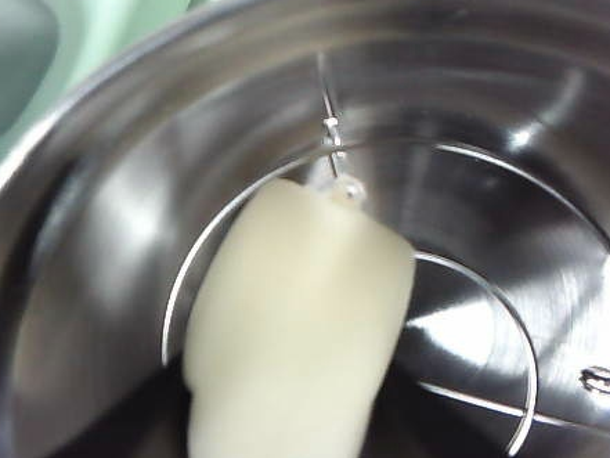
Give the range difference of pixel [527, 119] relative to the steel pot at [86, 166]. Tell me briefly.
About 2.7cm.
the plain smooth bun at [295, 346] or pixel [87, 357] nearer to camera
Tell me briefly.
Going with the plain smooth bun at [295, 346].
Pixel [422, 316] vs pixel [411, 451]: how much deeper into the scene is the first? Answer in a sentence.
Depth difference is 7.2cm.
